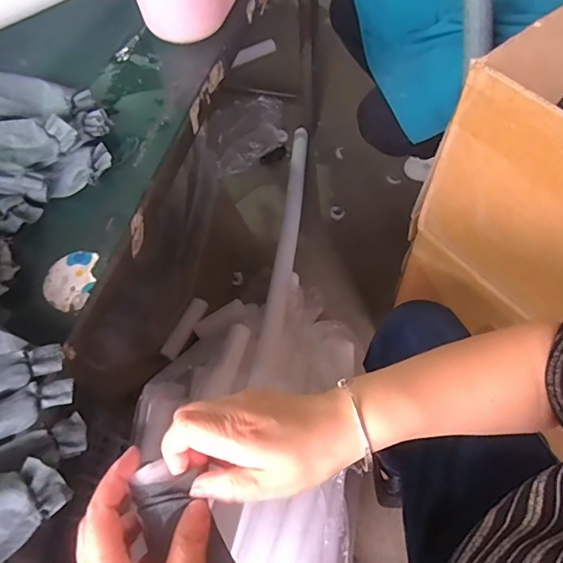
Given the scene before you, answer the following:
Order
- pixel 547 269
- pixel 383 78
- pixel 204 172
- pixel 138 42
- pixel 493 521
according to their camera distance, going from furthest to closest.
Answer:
pixel 204 172 > pixel 383 78 > pixel 138 42 > pixel 547 269 > pixel 493 521

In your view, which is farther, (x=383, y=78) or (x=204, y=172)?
(x=204, y=172)

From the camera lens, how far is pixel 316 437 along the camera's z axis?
307mm

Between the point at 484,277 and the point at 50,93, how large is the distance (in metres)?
0.643

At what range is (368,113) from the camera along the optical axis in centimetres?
89.1

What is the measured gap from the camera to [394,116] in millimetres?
855

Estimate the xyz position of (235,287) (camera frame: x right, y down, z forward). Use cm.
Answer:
(-12.2, 1.7, 124.5)

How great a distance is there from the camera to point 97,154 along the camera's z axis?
1.718ft

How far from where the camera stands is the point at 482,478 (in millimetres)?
498

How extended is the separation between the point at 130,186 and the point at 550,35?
0.542 meters

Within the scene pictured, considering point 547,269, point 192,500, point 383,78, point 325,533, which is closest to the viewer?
point 192,500

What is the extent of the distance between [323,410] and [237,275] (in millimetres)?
958

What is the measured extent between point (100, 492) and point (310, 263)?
104.2 cm

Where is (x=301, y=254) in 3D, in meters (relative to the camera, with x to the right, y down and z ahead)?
(0.058, -0.078, 1.327)

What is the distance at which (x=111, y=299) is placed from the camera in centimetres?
102.3

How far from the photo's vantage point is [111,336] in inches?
41.96

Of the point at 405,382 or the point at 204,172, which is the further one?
the point at 204,172

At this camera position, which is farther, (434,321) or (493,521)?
(434,321)

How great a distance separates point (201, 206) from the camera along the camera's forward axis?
136.6 centimetres

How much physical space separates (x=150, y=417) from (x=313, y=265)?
1.996 ft

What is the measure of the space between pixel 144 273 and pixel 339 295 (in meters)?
0.500

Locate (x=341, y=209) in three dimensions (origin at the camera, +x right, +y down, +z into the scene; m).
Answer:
(0.176, -0.213, 1.367)

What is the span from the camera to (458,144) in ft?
1.943
